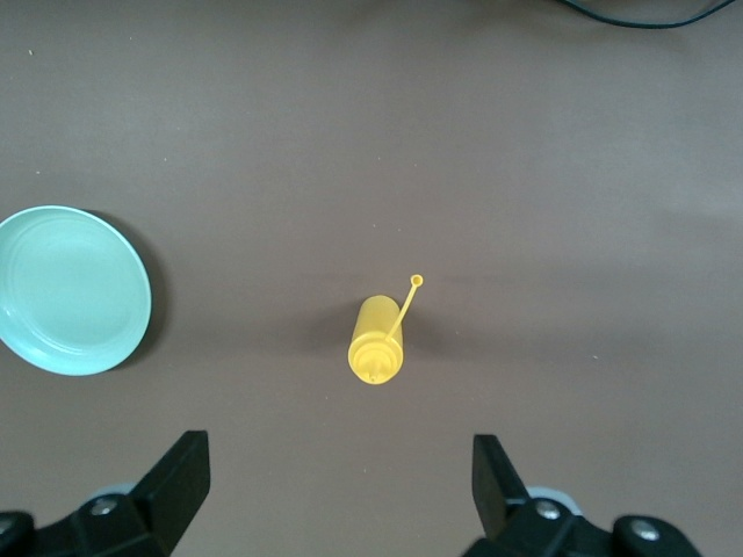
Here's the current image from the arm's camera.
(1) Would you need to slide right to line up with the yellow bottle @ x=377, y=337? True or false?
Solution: true
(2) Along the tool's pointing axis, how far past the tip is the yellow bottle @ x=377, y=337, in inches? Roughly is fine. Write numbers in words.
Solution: nine inches
